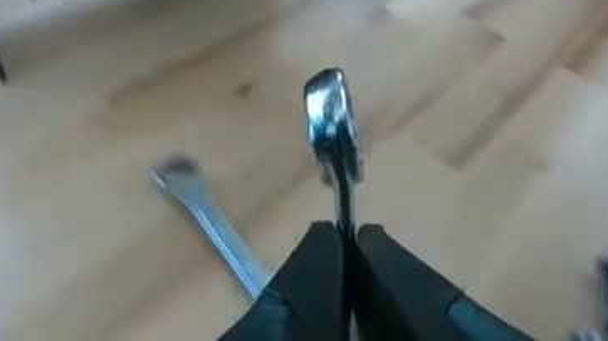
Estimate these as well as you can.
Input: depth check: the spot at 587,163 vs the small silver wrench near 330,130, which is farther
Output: I'd go with the spot at 587,163.
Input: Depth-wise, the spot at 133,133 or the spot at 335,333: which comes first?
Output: The spot at 335,333 is nearer.
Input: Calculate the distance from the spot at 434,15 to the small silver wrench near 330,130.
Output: They're about 13.8 inches apart.
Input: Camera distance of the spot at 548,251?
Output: The spot at 548,251 sits about 11.1 inches away.
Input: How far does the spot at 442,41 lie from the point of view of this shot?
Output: About 15.7 inches.
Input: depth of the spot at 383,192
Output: Maybe 11.5 inches.
